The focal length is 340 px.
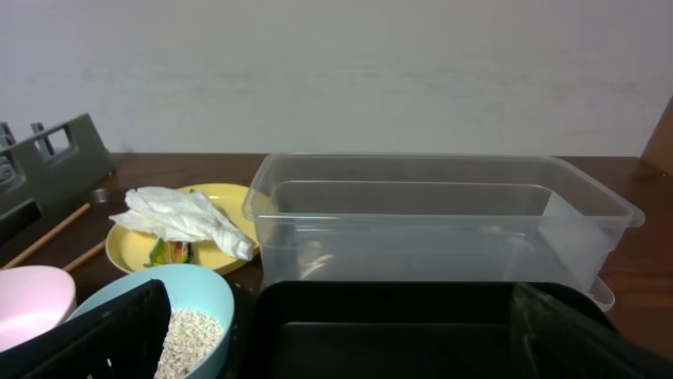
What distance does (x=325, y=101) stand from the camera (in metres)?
0.586

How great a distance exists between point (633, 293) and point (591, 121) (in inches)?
14.96

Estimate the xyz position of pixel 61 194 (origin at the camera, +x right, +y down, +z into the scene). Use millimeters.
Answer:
(-374, 9, 465)

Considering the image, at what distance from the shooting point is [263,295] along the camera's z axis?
0.273m

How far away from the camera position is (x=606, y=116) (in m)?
0.588

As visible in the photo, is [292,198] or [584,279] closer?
[584,279]

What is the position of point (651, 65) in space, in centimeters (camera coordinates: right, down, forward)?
(51.7, -19.8, 55.0)

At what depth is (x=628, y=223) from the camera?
265 mm

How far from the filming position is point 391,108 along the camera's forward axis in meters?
0.590

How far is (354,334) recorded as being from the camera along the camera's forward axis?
28.6cm

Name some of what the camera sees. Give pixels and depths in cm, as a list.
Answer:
- black tray (422, 326): 29.2 cm

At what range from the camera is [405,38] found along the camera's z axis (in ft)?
1.767

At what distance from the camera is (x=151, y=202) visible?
39.9cm

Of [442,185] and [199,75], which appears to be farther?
[199,75]

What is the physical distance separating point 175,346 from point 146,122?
0.473 metres

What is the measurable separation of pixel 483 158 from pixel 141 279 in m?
0.350

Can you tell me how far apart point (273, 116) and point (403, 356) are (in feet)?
1.474

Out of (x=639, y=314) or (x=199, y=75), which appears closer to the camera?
(x=639, y=314)
